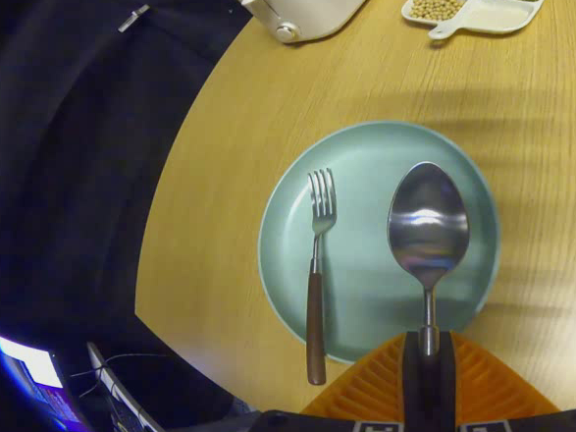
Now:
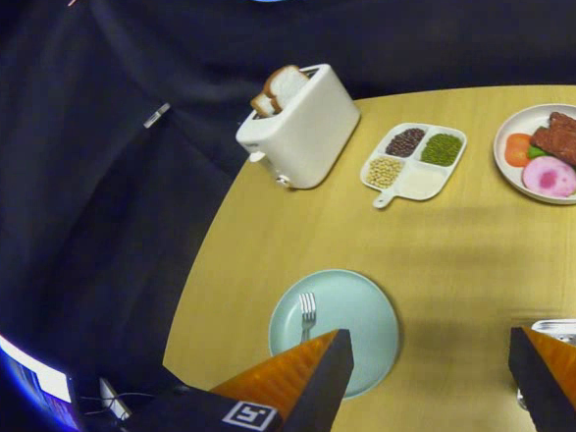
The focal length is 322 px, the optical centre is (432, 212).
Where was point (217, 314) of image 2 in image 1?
[191, 224]
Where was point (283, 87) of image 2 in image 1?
out of view
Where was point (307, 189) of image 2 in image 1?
[320, 40]
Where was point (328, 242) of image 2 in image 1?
[354, 94]
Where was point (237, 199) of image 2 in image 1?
[225, 74]
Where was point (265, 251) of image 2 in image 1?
[258, 123]
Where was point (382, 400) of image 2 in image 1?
hidden
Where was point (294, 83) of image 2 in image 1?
out of view
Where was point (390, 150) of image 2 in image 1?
out of view
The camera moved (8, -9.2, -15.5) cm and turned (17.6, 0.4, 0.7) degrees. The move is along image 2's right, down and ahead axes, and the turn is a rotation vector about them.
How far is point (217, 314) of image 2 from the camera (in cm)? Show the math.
Match in image 1: (191, 224)
Lens distortion: too large to triangulate
Depth ≈ 45.1 cm
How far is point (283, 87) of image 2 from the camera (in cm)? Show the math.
Match in image 1: out of view, so can't triangulate
Depth ≈ 48.1 cm
